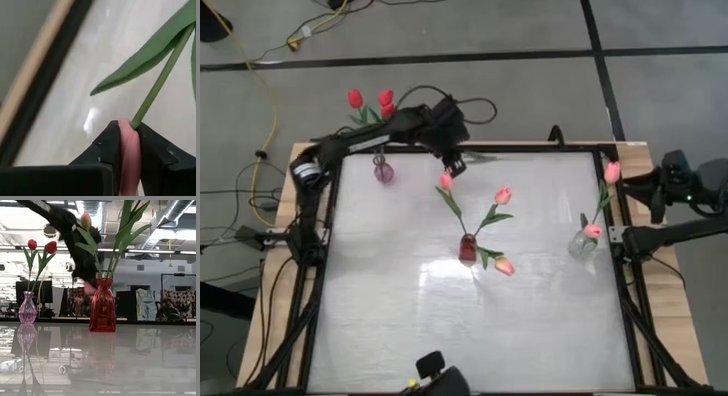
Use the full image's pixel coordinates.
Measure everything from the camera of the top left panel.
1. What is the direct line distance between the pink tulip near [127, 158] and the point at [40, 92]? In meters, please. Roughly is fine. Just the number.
0.16
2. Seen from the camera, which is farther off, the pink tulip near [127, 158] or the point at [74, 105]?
point at [74, 105]
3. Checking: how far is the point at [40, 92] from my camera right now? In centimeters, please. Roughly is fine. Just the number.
22
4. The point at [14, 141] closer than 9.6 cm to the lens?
No.
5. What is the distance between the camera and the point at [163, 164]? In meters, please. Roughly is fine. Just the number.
0.06
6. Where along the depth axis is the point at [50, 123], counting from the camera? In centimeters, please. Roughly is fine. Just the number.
23
